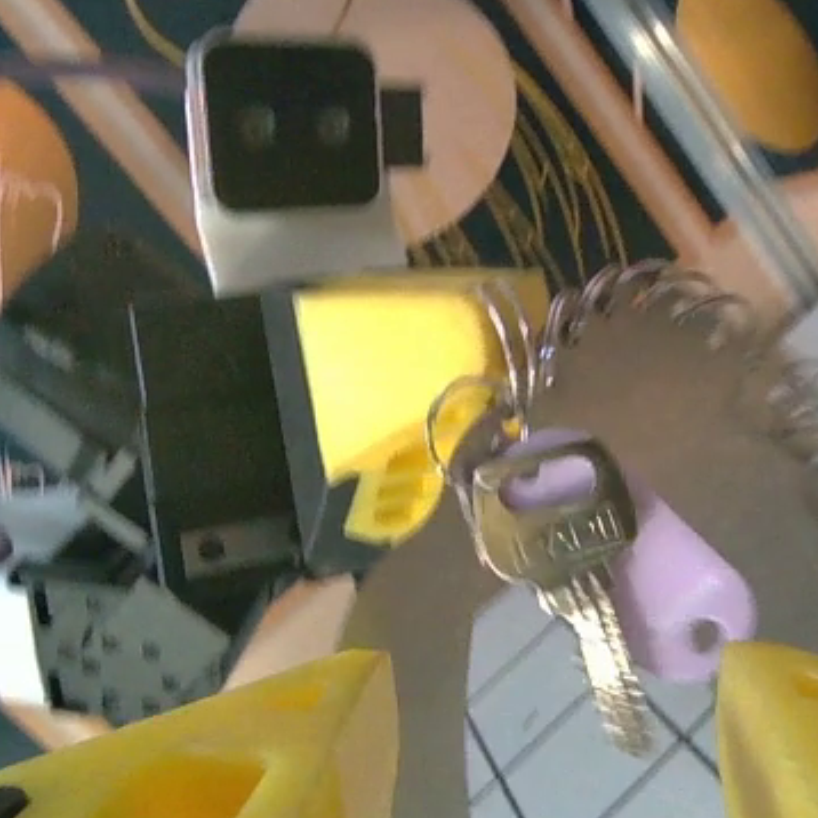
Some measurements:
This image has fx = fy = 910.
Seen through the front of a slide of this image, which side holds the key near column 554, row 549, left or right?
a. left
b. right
b. right

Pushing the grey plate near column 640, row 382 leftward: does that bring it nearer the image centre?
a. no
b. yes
b. yes

